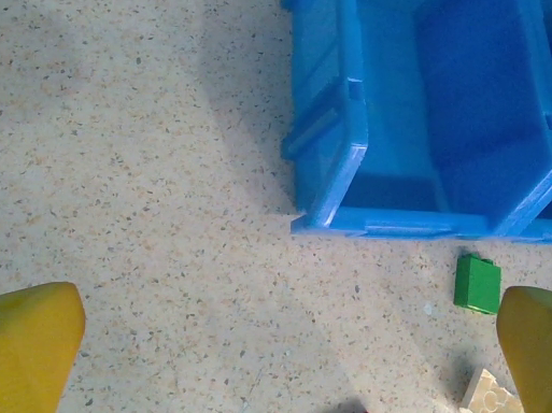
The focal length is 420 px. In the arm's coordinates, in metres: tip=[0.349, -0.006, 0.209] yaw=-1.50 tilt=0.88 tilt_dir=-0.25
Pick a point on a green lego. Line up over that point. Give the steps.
Green lego: at (478, 275)
Where the gripper would land: (180, 306)
Error right in the picture ≈ 0.229 m
Error up in the picture ≈ 0.024 m
Picture right, in the arm's axes = (cos(yaw), sin(yaw)) = (cos(-1.50), sin(-1.50)) = (0.071, -0.997)
Picture up, in the arm's axes = (-sin(yaw), cos(yaw)) = (0.997, 0.071)
Move = error right · picture right + error up · picture up = 0.229 · (0.071, -0.997) + 0.024 · (0.997, 0.071) = (0.040, -0.227) m
New position = tip + move = (0.349, -0.006) + (0.040, -0.227) = (0.389, -0.233) m
Length of the move = √(0.040² + (-0.227)²) = 0.230 m
Already lined up (within 0.02 m)? 0.230 ≥ 0.02, so no
